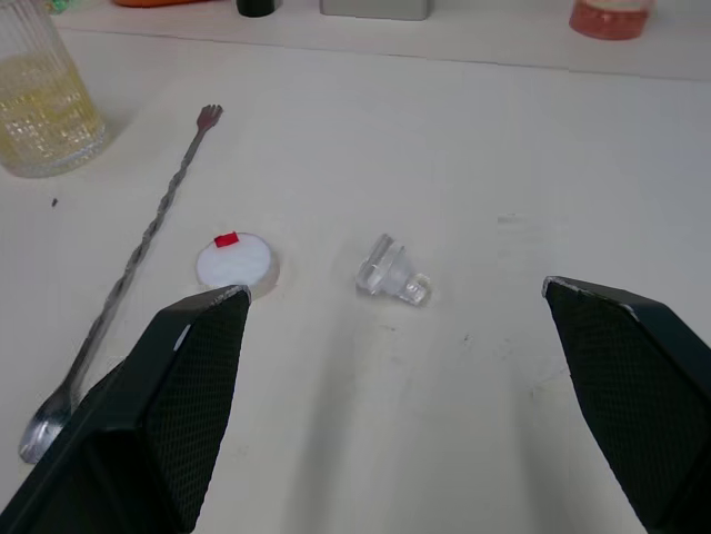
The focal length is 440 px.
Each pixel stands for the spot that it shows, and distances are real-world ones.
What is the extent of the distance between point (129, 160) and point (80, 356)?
0.150 metres

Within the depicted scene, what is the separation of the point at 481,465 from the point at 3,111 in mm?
304

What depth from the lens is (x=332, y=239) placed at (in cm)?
23.0

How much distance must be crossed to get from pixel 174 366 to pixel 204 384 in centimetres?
1.2

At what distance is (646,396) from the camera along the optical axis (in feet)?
0.224

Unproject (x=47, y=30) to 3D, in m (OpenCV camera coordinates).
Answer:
(-0.178, -0.134, 0.246)

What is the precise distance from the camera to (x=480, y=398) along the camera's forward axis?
17.2cm

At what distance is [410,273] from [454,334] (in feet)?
0.122

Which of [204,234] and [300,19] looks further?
[300,19]

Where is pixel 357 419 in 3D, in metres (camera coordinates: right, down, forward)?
(0.000, 0.061, 0.169)

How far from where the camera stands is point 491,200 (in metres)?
0.243

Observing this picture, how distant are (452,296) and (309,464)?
0.318 ft

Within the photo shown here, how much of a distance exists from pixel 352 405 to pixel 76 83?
0.853 ft

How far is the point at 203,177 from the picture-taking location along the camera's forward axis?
0.888 ft

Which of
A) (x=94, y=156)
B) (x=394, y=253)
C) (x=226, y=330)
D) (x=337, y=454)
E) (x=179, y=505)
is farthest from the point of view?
(x=94, y=156)

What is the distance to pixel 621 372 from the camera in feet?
0.244

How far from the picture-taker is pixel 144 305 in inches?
8.17

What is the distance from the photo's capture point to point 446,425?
0.166 metres

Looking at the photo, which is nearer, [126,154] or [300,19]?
[126,154]

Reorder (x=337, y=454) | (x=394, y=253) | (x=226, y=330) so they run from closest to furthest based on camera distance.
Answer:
(x=226, y=330)
(x=337, y=454)
(x=394, y=253)

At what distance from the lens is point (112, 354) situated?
190 mm

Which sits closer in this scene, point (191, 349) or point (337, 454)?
point (191, 349)

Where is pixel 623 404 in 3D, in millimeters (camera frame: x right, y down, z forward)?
(46, 24, 74)
